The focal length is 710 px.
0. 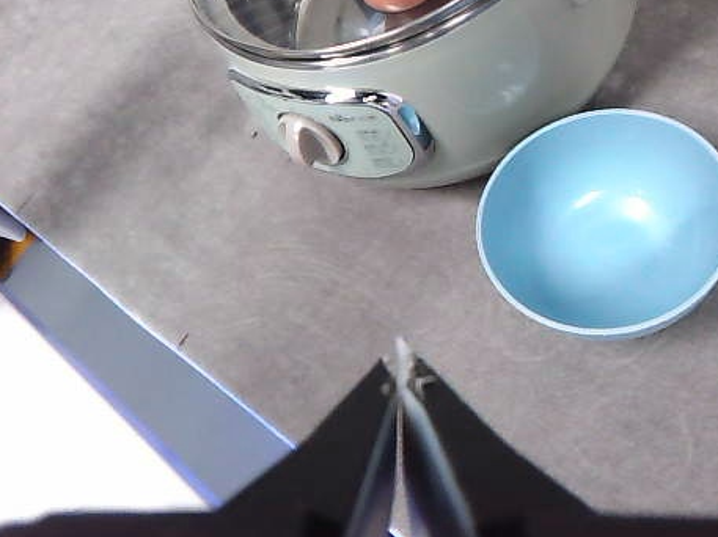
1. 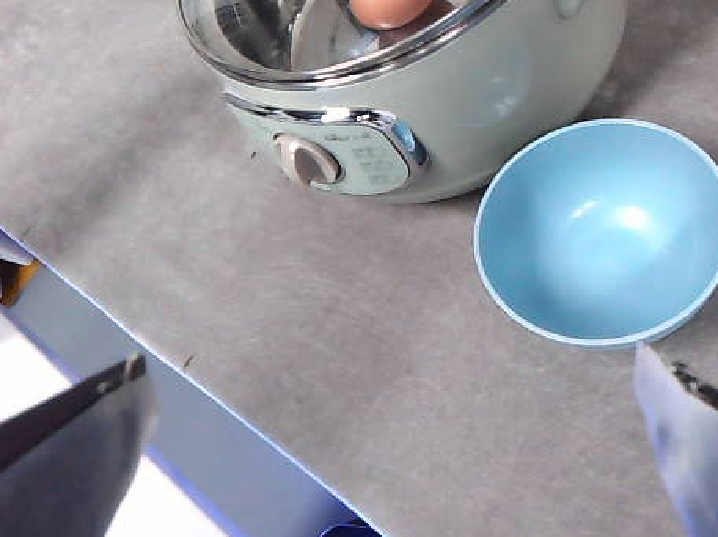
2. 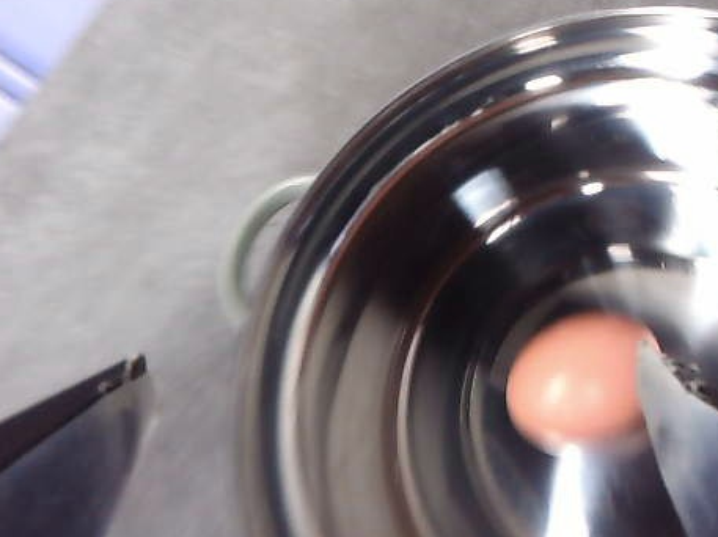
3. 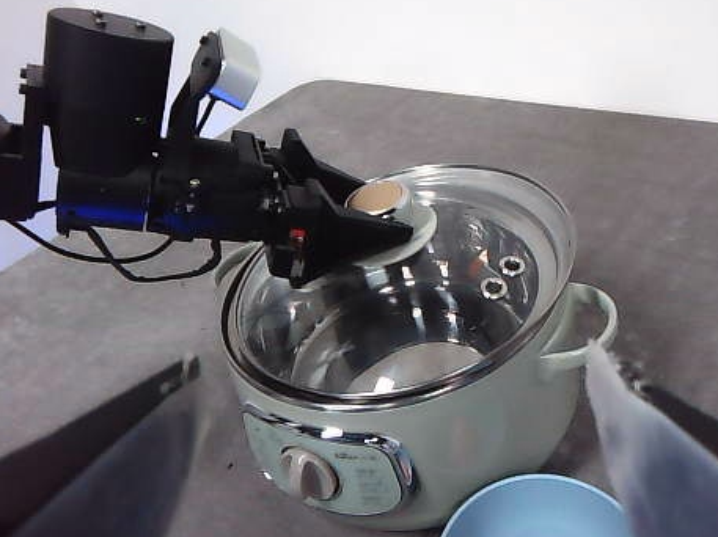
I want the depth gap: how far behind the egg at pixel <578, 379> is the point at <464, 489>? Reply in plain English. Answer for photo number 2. 0.04 meters behind.
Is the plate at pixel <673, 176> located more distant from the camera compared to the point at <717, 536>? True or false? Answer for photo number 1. true
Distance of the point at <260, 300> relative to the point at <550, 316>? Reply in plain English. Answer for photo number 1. Estimated: 0.19 meters.
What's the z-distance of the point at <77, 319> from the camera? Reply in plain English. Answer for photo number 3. It's roughly 0.76 meters from the lens.
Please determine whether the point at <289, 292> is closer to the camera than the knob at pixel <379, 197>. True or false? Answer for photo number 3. false
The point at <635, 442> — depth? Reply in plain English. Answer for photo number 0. It's 0.33 meters away.
